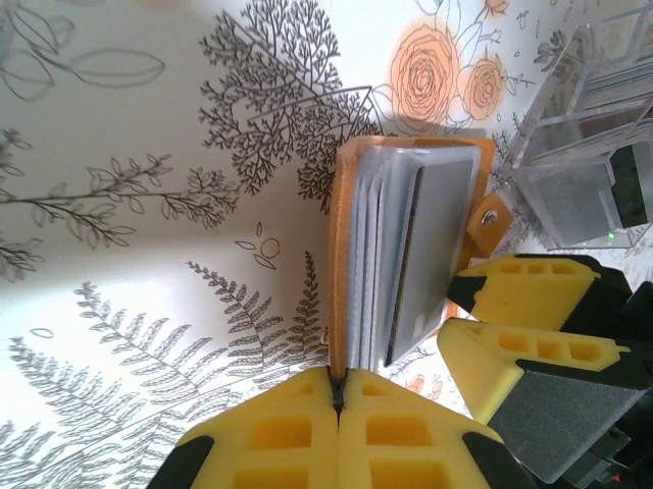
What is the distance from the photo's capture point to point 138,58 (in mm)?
97

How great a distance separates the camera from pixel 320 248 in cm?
15.2

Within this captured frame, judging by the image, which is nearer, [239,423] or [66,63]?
[239,423]

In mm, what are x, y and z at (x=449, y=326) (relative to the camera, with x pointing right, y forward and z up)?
(50, 167, -34)

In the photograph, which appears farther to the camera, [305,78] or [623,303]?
[623,303]

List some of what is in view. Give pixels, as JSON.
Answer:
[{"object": "orange card holder", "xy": [407, 143]}, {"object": "clear slotted rack", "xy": [587, 153]}]

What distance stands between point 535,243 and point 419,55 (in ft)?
0.554

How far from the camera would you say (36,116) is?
0.290 ft

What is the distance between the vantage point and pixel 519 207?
0.236 meters

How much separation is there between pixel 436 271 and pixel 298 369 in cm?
7.5

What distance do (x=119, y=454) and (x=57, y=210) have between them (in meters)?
0.082

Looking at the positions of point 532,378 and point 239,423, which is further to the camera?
point 532,378

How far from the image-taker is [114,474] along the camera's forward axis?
0.127 meters

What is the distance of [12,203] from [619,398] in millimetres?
180

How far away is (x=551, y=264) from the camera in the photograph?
193 mm

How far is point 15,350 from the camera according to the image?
0.100 m

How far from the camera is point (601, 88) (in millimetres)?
198

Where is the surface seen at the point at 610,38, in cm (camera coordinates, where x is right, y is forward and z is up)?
(17.2, 24.1, 12.7)
